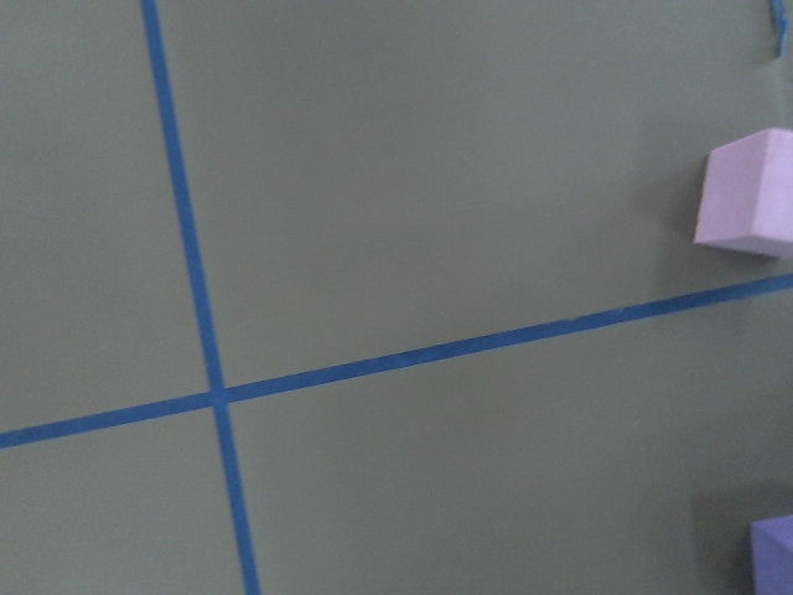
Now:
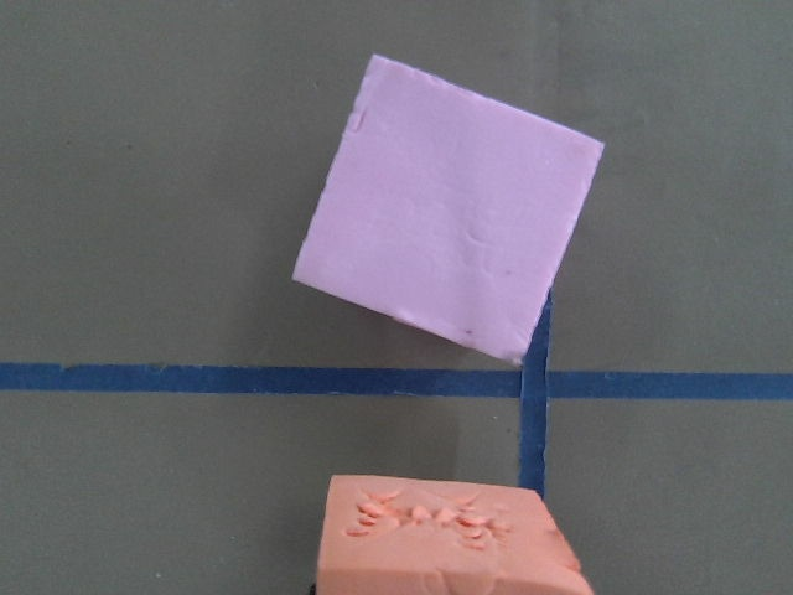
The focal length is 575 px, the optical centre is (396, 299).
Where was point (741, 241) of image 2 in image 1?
out of view
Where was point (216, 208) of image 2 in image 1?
[634, 220]
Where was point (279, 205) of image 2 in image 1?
[665, 211]
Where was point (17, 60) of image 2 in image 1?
[520, 165]
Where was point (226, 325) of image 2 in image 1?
[650, 280]
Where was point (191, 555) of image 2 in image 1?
[654, 406]
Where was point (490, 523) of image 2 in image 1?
out of view
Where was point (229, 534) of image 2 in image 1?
[672, 390]
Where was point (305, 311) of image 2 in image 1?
[689, 264]
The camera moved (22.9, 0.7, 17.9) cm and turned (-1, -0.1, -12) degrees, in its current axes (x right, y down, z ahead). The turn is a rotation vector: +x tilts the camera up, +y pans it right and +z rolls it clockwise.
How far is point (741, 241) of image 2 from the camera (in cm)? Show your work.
Match in image 1: out of view, so can't triangulate
Estimated depth ~ 20.6 cm
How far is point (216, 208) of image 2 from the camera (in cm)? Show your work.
Match in image 1: (634, 220)
Lens distortion: small
Without the rotation = (634, 220) rotated by (1, 0.1, 12) degrees = (648, 261)
Shift in x = 648 - 216 = 432 px
Pixels from centre = 648 - 396 = 252 px
Depth = (focal length * move right - pixels from centre * move ahead) / shift = (575 * 22.9 - 252 * 17.9) / 432 = (13167.5 - 4510.8) / 432 = 8656.7 / 432 = 20.0 cm
